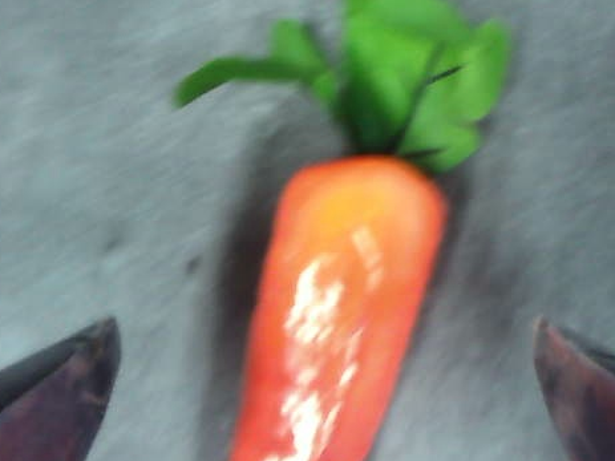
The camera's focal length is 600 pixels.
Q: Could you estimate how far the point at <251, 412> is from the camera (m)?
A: I'd say 0.134 metres.
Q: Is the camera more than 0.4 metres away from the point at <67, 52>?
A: No
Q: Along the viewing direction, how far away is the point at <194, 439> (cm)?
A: Estimated at 16.4 centimetres.
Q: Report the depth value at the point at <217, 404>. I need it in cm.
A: The point at <217, 404> sits about 16.5 centimetres away.
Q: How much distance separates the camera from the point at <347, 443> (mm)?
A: Around 135 millimetres.
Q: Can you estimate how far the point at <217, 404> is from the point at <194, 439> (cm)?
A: Close to 1.1 centimetres.
